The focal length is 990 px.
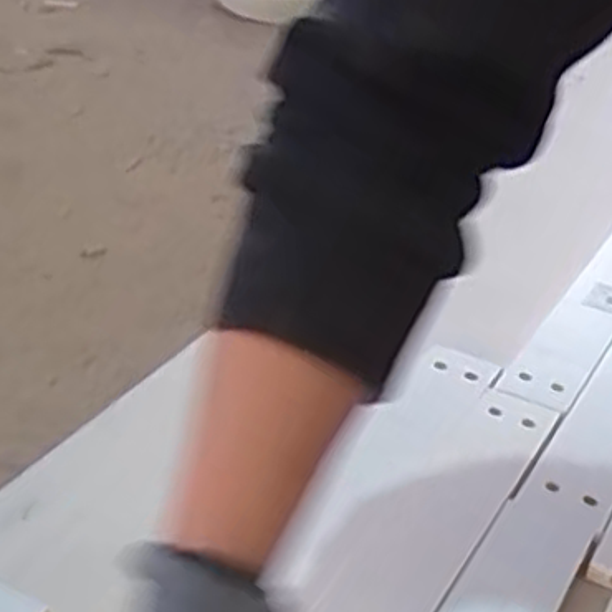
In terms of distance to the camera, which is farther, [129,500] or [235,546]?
[129,500]

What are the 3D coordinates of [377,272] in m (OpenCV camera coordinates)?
(0.029, -0.014, 0.403)

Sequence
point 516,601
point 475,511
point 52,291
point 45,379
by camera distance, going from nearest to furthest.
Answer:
1. point 516,601
2. point 475,511
3. point 45,379
4. point 52,291

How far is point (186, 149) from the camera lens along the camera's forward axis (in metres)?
2.17

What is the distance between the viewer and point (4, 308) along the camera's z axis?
59.72 inches

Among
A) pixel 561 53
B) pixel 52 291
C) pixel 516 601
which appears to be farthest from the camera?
pixel 52 291

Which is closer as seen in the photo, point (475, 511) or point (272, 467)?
point (272, 467)

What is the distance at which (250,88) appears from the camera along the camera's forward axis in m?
2.53

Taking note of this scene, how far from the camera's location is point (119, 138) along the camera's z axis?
2176 millimetres

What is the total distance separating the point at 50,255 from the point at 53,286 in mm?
104

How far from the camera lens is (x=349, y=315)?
40.1 centimetres

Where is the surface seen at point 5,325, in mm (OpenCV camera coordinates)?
(-439, 29, 1469)

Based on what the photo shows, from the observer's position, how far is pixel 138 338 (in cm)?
145.9

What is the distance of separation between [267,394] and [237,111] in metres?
2.08

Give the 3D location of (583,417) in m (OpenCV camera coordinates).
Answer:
(0.237, 0.095, 0.830)

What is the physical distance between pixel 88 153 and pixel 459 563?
160.0 centimetres

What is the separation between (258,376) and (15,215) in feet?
4.89

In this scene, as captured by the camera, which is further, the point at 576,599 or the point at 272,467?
the point at 576,599

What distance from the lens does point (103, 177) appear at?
78.52 inches

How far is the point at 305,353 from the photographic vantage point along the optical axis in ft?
1.30

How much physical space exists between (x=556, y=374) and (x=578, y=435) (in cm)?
9.0

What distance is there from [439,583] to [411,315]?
29.5cm

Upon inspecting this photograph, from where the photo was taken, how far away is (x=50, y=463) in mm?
759
